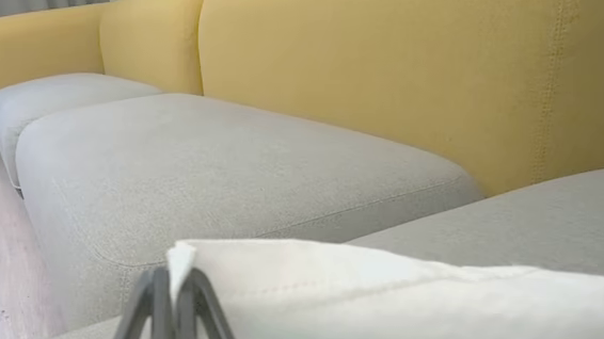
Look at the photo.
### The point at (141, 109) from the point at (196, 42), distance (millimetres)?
504 mm

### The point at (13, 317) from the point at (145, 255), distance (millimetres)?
675 mm

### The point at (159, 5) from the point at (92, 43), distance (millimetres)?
866 mm

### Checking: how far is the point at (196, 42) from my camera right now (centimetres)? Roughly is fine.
165 cm

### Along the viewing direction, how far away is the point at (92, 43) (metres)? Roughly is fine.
2.49 m

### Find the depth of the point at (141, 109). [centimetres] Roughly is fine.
121 cm

